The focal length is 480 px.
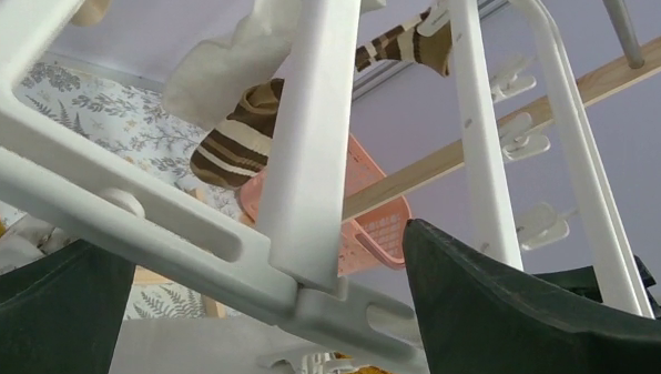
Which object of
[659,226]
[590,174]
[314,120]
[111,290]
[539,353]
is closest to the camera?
[539,353]

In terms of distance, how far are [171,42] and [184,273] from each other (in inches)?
26.93

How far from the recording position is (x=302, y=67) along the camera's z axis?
0.560 feet

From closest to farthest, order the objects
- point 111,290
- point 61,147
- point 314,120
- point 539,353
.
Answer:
1. point 539,353
2. point 61,147
3. point 111,290
4. point 314,120

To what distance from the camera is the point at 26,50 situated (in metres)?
0.102

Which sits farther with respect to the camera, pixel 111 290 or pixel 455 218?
pixel 455 218

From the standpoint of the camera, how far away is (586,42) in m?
0.833

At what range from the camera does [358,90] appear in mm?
1055

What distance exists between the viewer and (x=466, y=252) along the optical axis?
115 mm

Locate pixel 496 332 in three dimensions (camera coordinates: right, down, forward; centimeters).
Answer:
(3.0, 2.7, 9.2)

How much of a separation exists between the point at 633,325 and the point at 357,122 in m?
1.009

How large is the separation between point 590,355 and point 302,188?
9.1cm

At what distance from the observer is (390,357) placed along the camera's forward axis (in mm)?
138

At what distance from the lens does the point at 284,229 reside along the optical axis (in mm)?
135

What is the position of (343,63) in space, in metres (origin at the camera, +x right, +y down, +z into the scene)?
(0.004, -0.046, 0.178)

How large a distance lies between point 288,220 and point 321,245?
0.012 m

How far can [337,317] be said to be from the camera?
13.2cm

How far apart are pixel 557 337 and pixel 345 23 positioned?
0.148 m

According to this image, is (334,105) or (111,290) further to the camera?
(334,105)

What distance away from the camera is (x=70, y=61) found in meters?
0.641

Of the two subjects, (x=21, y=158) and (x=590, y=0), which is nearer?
(x=21, y=158)

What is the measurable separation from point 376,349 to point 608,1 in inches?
10.77

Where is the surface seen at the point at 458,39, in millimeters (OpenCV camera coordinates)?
(67, -78, 257)
